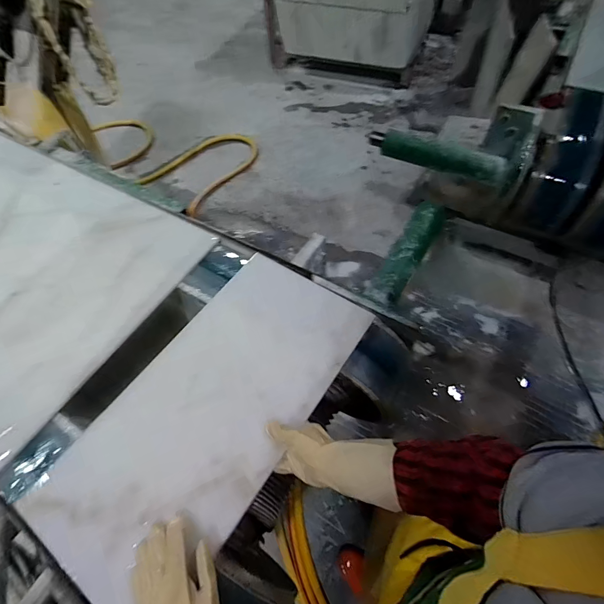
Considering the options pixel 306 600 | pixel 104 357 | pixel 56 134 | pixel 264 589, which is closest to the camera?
pixel 264 589

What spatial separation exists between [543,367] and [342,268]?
36.35 inches

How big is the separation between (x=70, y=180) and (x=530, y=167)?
1.292 m

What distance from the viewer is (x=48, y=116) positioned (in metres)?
1.131

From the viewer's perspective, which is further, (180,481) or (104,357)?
(104,357)

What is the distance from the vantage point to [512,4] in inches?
69.82

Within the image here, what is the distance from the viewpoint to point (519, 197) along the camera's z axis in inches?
41.92

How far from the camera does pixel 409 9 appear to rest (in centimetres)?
207.2

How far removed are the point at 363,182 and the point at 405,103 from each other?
0.749 metres

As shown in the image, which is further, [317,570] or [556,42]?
[556,42]

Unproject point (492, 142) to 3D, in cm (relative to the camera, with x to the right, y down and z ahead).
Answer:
(68.6, -57.3, 126.5)

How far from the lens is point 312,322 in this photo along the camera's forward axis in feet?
2.180

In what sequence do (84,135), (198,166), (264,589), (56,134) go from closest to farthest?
(264,589), (56,134), (84,135), (198,166)

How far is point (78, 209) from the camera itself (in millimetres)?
922

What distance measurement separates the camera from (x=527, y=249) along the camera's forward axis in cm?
159.6

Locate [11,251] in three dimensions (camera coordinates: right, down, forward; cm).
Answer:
(-69.7, -12.1, 84.2)

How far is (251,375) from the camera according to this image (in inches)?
24.99

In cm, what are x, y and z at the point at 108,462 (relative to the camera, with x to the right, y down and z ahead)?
(-31.8, 26.4, 57.9)

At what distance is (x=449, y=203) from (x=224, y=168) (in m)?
1.273

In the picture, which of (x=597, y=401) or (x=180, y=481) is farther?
(x=597, y=401)

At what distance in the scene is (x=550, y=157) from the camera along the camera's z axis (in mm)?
982

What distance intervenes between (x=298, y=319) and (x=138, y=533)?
1.358 ft

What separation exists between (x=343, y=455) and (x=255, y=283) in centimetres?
36.0
